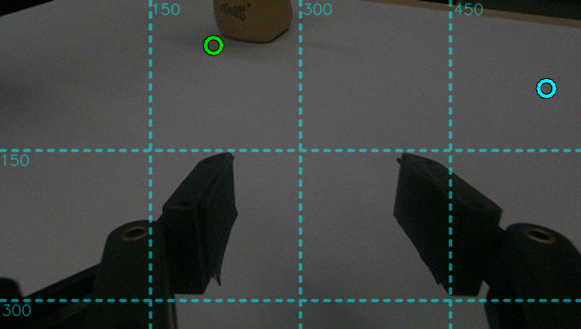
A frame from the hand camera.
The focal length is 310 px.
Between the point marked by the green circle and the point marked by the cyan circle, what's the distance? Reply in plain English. Approximately 302 millimetres.
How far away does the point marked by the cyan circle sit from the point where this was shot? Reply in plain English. I'd say 231 millimetres.
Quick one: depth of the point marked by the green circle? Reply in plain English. It's about 326 millimetres away.
